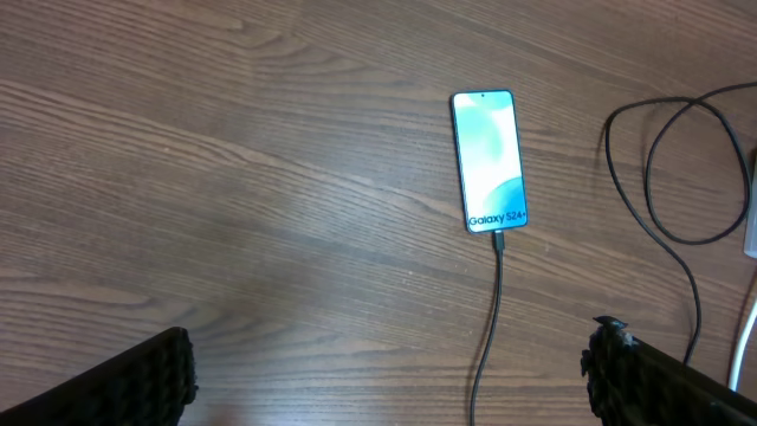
Query: What's the camera's distance to the phone?
Result: about 0.429 metres
Query: how long is the thing, the phone
Result: about 0.157 metres
